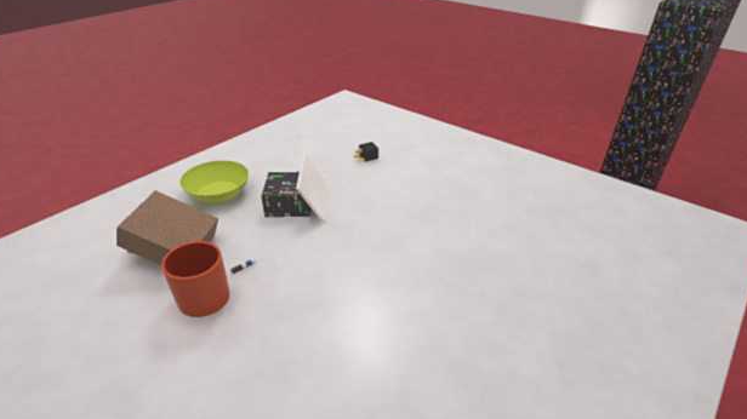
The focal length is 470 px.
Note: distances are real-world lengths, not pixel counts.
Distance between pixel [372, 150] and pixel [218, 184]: 34.7 cm
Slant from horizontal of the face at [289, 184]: 0°
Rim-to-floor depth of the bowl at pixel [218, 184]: 3.6 cm
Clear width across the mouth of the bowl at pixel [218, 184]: 13.4 cm
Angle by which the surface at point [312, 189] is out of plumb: 30°
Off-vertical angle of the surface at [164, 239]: 68°
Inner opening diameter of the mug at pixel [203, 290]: 7.7 cm
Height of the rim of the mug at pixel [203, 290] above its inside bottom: 7.8 cm
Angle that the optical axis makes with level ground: 35°
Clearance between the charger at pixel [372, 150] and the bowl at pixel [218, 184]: 24.5 cm
